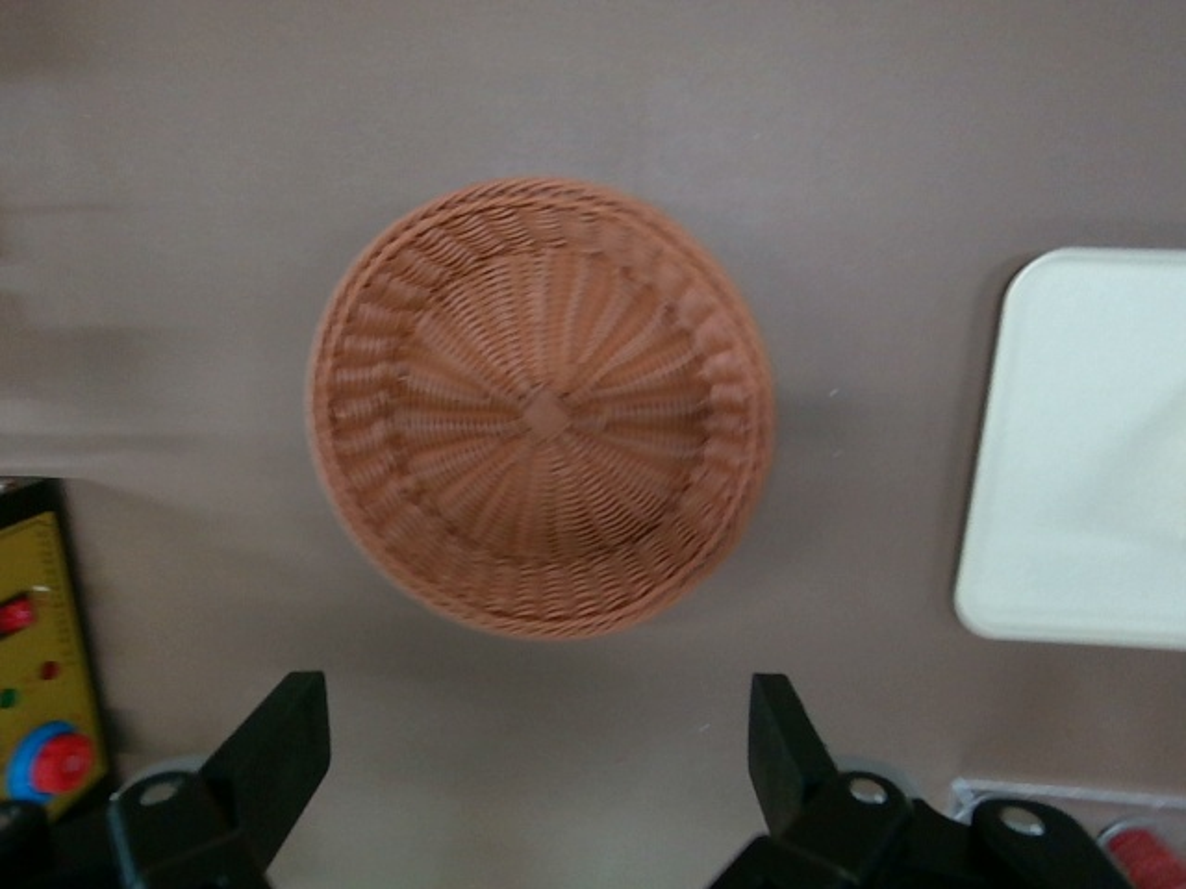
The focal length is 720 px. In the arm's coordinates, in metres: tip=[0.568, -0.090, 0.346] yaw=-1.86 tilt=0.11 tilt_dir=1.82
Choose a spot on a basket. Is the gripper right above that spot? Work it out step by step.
Basket: at (538, 410)
Going straight down, the gripper lands at: (621, 423)
Gap right in the picture ≈ -0.056 m
Gap up in the picture ≈ 0.009 m
Picture right, in the arm's axes = (cos(yaw), sin(yaw)) = (cos(-1.86), sin(-1.86)) = (-0.285, -0.958)
Picture up, in the arm's axes = (-sin(yaw), cos(yaw)) = (0.958, -0.285)
Move = gap right × picture right + gap up × picture up = -0.056 × (-0.285, -0.958) + 0.009 × (0.958, -0.285) = (0.025, 0.051) m
New position = tip + move = (0.568, -0.090) + (0.025, 0.051) = (0.593, -0.039) m
Distance to move = √(0.025² + 0.051²) = 0.057 m
Lined up (within 0.02 m)? 0.057 ≥ 0.02, so no
